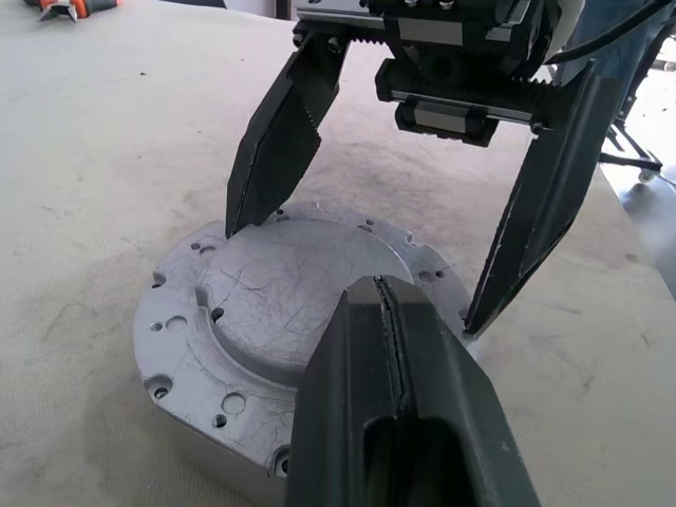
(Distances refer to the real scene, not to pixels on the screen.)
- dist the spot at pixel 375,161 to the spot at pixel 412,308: 18.8 centimeters
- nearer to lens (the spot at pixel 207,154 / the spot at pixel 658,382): the spot at pixel 658,382
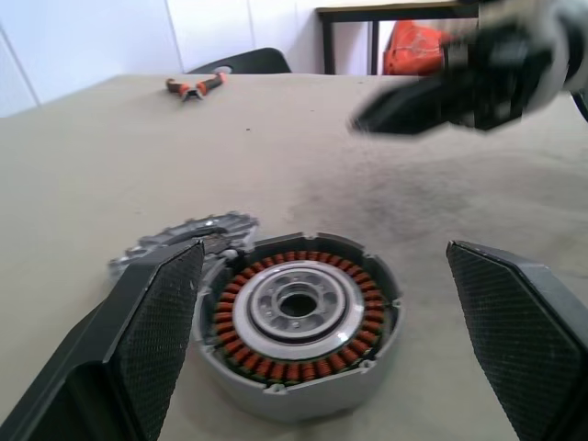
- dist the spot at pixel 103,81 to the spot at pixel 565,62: 74.3 centimeters
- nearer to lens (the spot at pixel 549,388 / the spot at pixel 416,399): the spot at pixel 549,388
